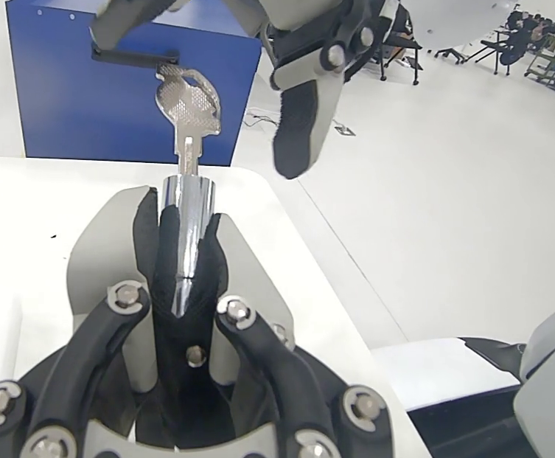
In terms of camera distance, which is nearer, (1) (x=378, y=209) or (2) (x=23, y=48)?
(2) (x=23, y=48)

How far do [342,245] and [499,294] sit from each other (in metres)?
0.720

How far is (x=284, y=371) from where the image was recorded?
7.8 centimetres

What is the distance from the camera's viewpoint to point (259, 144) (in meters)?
2.254

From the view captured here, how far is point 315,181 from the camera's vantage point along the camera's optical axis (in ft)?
6.776

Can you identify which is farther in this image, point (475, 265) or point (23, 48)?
point (475, 265)

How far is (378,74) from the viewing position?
14.714ft

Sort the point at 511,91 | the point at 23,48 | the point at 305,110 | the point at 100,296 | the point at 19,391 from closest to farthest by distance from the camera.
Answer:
the point at 19,391, the point at 100,296, the point at 305,110, the point at 23,48, the point at 511,91

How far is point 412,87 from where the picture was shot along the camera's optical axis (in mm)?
4242

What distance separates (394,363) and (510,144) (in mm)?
3424

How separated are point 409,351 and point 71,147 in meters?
0.827

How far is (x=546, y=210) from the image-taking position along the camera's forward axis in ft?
8.757

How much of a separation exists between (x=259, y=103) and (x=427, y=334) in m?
2.005

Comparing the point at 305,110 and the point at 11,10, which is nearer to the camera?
the point at 305,110

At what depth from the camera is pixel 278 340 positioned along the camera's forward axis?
0.282 ft

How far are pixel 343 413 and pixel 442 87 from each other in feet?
16.887

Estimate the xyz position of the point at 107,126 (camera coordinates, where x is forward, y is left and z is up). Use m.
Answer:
(0.580, 0.298, 0.185)

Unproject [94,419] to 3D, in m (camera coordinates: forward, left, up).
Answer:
(0.064, 0.035, -0.038)

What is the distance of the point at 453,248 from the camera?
6.442ft

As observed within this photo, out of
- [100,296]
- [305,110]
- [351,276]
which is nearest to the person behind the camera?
[100,296]

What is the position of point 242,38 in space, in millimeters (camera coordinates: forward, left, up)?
(561, 53, 306)

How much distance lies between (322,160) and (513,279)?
43.66 inches

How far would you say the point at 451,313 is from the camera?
158.5 cm
